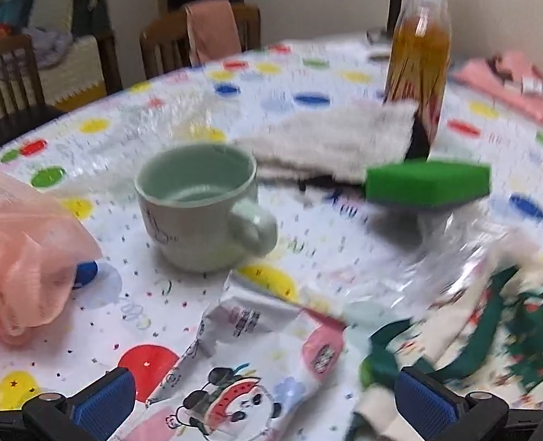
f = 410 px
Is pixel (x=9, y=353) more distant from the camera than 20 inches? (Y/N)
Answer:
N
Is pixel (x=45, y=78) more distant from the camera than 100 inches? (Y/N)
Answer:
N
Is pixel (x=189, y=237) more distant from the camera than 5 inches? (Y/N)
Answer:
Y
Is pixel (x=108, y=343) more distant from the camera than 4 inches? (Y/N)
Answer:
Y
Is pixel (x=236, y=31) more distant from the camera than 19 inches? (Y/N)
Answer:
Y
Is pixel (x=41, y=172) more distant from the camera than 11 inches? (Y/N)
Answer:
Y
